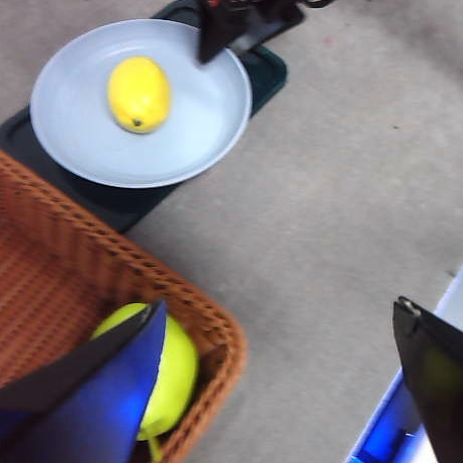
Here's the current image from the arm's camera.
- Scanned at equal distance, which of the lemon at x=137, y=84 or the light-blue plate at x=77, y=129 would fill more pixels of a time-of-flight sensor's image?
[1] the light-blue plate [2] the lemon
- 1
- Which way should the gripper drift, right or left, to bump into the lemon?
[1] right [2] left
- 2
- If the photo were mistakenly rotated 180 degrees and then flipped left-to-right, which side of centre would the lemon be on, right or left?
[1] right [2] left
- 2
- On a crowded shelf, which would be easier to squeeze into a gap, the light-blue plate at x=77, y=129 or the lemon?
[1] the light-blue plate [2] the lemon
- 2
